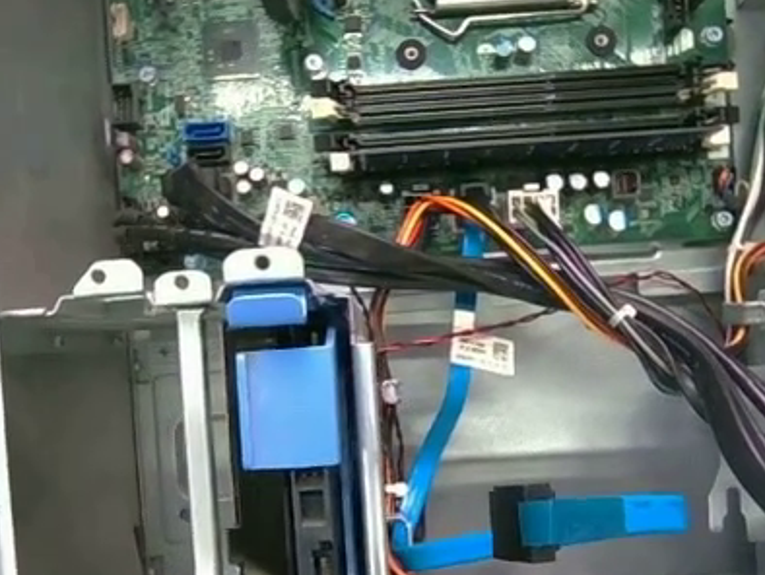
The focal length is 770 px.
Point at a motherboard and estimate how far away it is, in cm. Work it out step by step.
Location: (358, 49)
Opposite edges: (111, 65), (729, 65)
Apparent size = 729 - 111 = 618 px
True size ≈ 24.3 cm
Depth = focal length × true size / apparent size = 770 × 24.3 / 618 = 30.3 cm
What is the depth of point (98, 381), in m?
0.281
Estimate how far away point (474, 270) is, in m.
0.253
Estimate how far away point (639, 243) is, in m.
0.308
